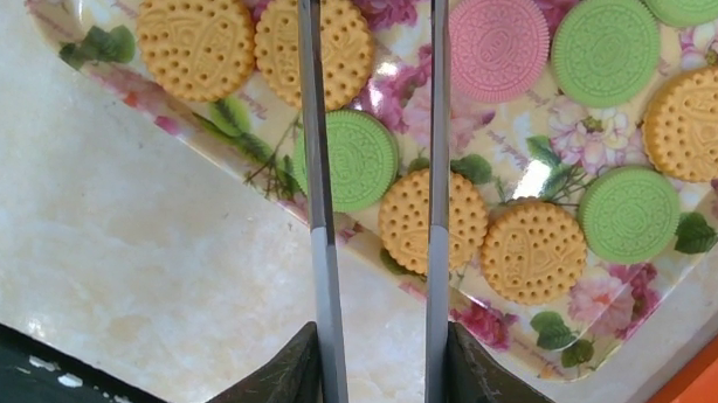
Rotate this picture by 180°. Which side is the green cookie at (358, 137) on relative to the orange cookie at (192, 22), right or left? Answer: Left
Laying a cloth over one half of the frame, right or left, which half leaves the part of the tray at (537, 143) uncovered? Answer: Left
Turn the image upside down: which of the green cookie at (358, 137) or the pink cookie at (498, 30) would now appear lower? Answer: The pink cookie
If this photo were rotated 90 degrees counterclockwise, would the green cookie at (358, 137) end up above or below the orange cookie at (192, 22)? Answer: Above
